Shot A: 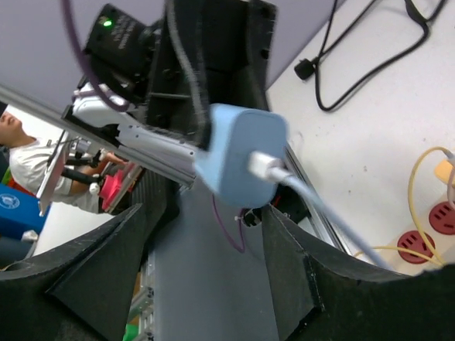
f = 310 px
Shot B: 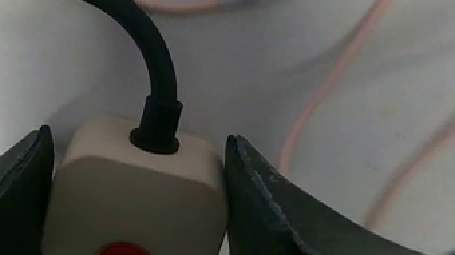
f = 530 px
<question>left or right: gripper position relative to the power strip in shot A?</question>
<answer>left</answer>
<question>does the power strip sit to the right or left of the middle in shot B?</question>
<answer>left</answer>
